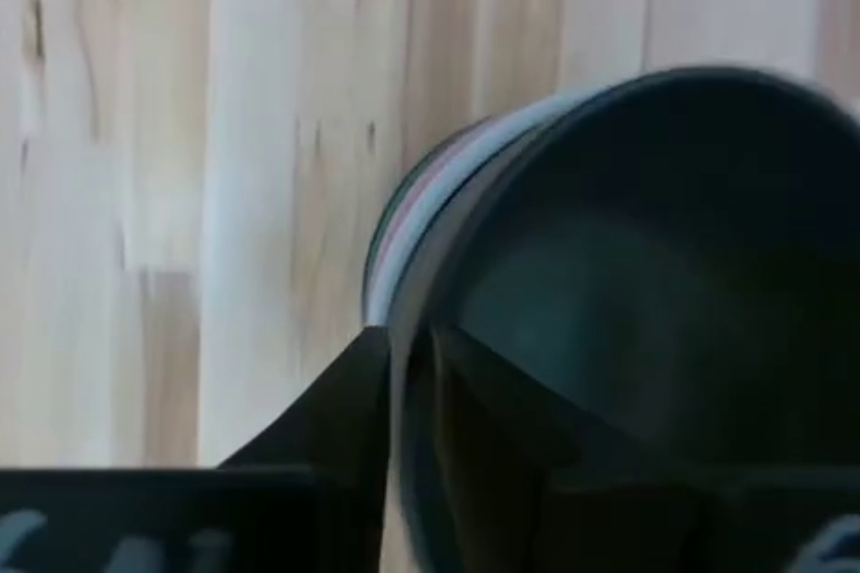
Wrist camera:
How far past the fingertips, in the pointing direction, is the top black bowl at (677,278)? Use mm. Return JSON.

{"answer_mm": 72}

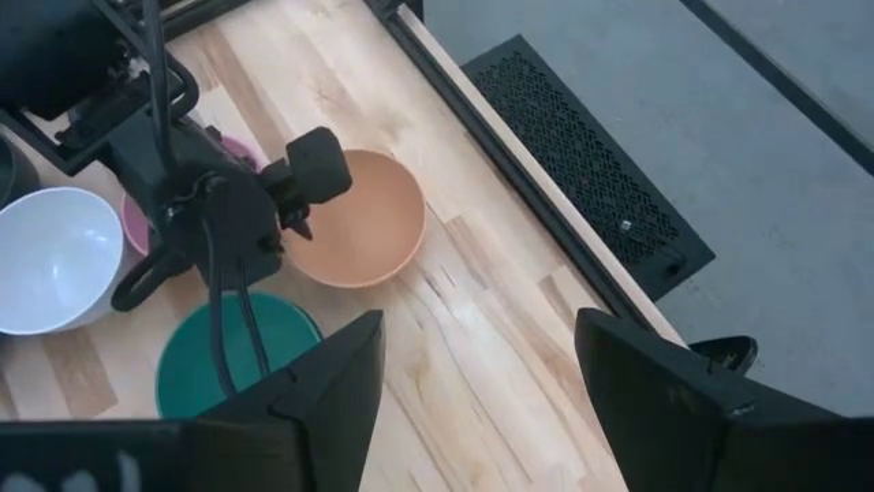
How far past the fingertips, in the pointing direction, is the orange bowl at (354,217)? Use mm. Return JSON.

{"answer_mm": 400}

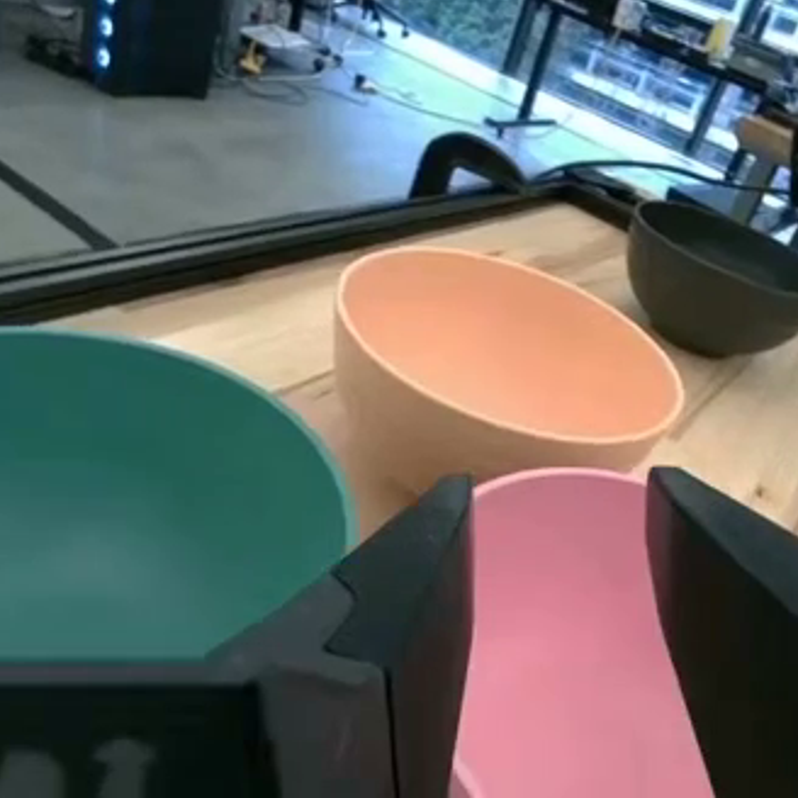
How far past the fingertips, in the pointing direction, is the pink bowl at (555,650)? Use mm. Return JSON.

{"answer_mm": 120}

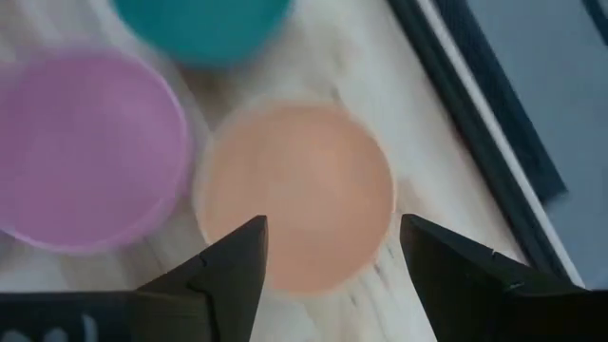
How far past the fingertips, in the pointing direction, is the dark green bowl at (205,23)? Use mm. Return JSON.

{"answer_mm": 243}

